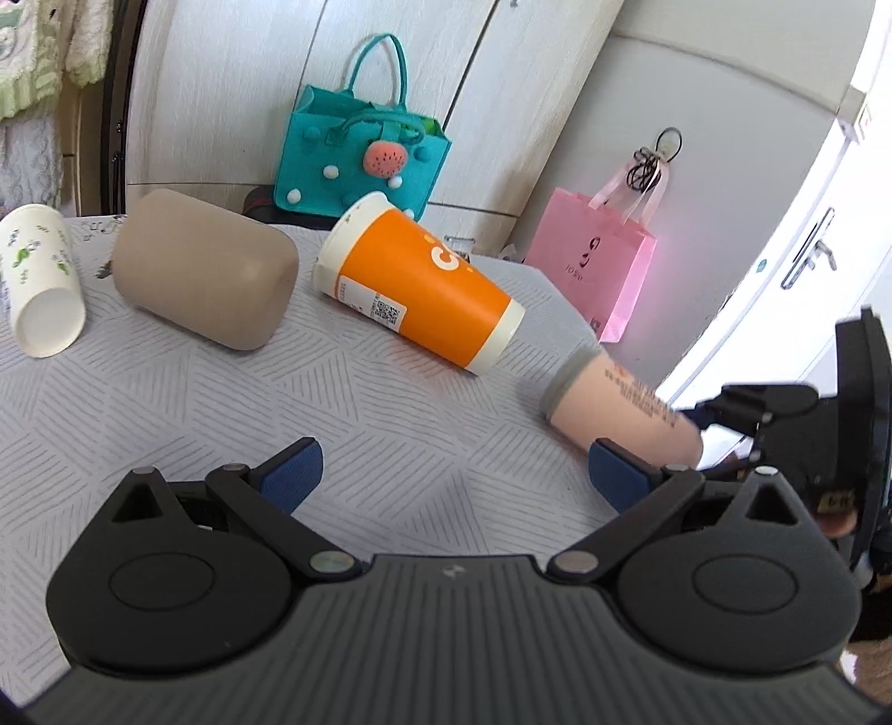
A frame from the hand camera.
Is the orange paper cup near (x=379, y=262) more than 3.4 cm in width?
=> Yes
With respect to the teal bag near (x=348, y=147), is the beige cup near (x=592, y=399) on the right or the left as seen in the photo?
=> Right
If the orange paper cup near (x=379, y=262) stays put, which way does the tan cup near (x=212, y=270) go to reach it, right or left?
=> Right
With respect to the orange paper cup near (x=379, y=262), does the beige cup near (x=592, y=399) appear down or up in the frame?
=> Down
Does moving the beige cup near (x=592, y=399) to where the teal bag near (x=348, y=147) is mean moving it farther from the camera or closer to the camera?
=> Farther
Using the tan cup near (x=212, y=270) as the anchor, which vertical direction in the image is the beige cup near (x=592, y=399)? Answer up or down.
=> Down
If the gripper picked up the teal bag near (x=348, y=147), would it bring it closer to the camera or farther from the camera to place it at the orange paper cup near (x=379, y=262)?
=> Closer
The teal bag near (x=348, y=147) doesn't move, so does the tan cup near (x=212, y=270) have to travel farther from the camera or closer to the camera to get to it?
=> Farther
